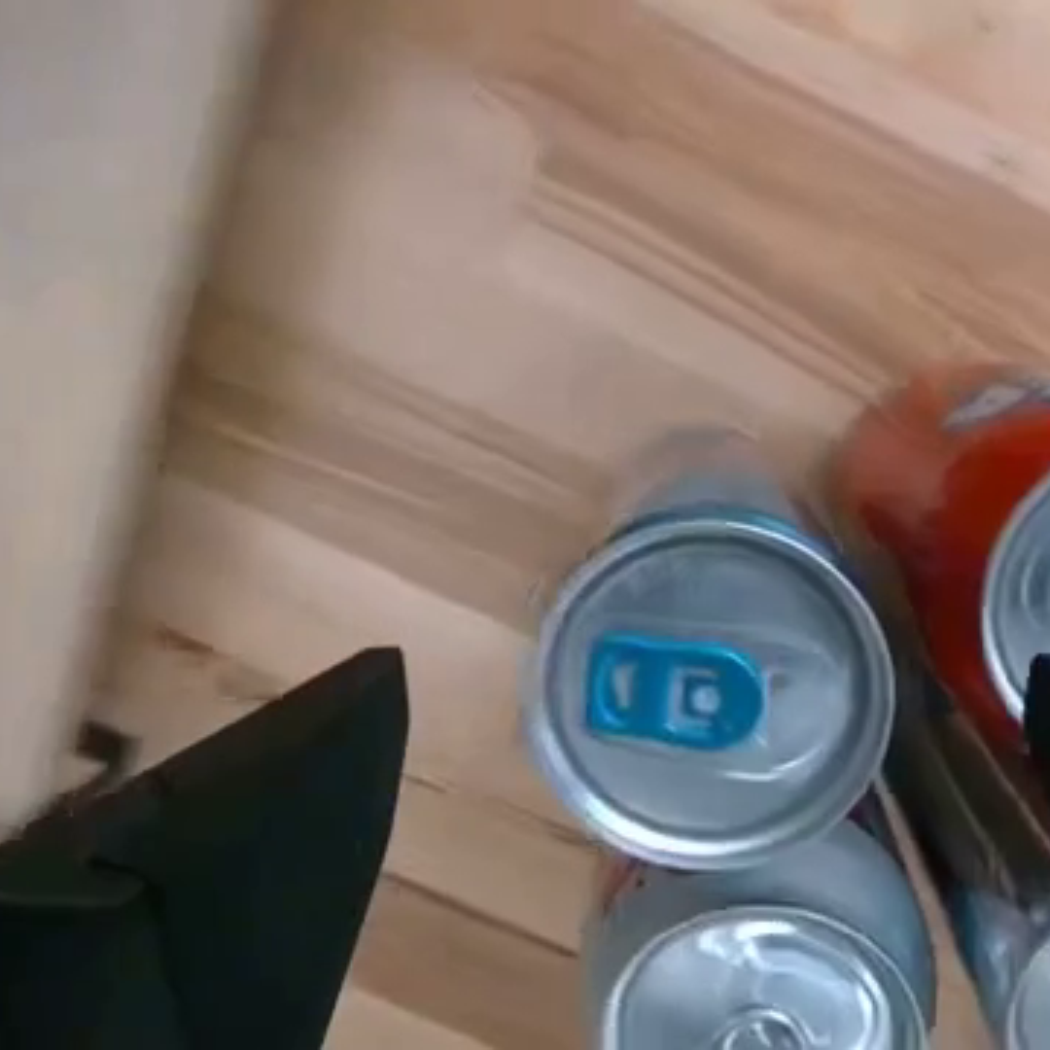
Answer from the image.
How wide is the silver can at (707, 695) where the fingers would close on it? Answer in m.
0.052
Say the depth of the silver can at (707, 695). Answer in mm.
135
